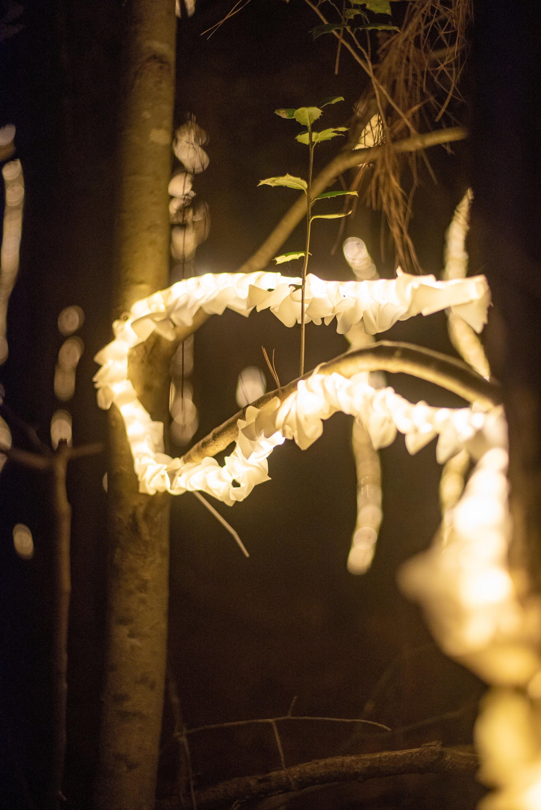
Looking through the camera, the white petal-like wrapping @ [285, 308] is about 1.001 m away.
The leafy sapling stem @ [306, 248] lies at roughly 1.008 m from the camera.
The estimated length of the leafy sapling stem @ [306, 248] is 0.384 m.
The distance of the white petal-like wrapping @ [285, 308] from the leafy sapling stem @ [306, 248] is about 0.097 m.
